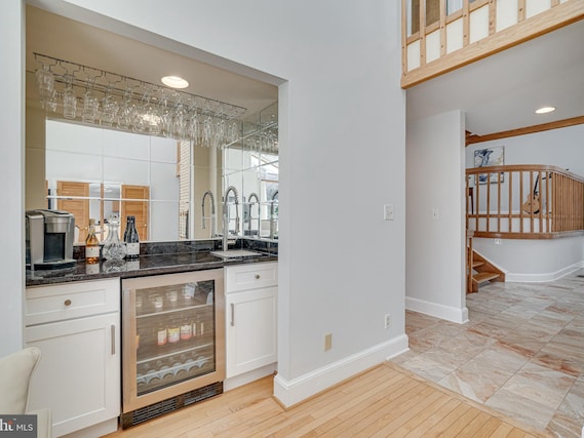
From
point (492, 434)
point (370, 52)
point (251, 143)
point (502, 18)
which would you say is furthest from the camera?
point (251, 143)

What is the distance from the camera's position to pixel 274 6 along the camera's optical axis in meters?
1.81

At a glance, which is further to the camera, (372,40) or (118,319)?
(372,40)

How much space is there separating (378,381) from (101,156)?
2.67 metres

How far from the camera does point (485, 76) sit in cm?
235

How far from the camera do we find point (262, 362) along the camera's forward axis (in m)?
2.12

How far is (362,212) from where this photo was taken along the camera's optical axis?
2.24 metres

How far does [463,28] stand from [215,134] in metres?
2.04

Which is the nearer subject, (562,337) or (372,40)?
(372,40)

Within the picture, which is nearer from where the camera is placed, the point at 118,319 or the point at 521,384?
the point at 118,319

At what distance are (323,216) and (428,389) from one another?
138 cm

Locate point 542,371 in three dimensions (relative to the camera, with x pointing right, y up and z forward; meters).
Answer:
(1.88, -1.15, 2.19)

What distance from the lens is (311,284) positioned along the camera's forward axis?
197 cm

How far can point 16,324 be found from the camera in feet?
3.74

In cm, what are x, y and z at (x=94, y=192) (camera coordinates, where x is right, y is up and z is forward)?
(-149, 20, 225)

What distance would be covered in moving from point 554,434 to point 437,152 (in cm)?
263

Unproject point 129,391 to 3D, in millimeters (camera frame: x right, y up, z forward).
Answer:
(-911, -971, 1665)

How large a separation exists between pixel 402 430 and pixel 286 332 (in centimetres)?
83

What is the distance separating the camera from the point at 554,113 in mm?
3252

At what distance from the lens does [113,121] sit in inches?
89.1

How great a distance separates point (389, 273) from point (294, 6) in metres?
2.06

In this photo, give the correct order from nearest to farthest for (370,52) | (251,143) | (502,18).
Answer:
(502,18), (370,52), (251,143)

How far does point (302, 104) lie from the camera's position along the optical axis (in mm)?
1915
